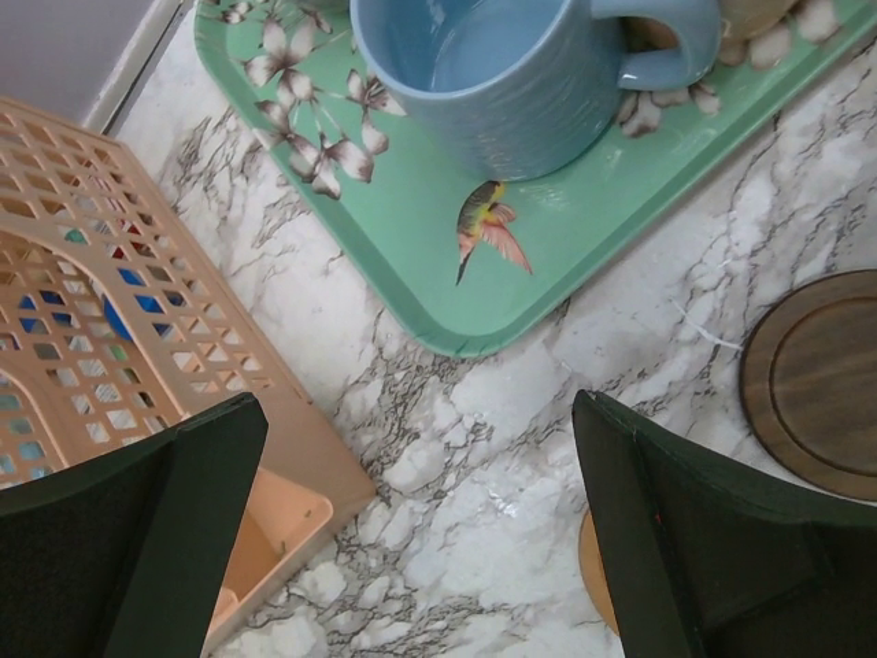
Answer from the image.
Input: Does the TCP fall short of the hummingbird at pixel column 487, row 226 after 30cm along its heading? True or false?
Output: false
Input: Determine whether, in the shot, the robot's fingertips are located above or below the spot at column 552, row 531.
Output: above
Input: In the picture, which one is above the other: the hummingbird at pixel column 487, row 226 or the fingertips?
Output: the hummingbird at pixel column 487, row 226
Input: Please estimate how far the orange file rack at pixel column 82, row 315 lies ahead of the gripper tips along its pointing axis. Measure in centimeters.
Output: 15.6cm
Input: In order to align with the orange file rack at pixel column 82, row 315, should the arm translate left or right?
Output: left
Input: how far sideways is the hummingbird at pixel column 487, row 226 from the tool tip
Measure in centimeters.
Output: right by 3.1cm
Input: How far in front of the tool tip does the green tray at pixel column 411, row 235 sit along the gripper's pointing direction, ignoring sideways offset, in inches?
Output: 5.8in
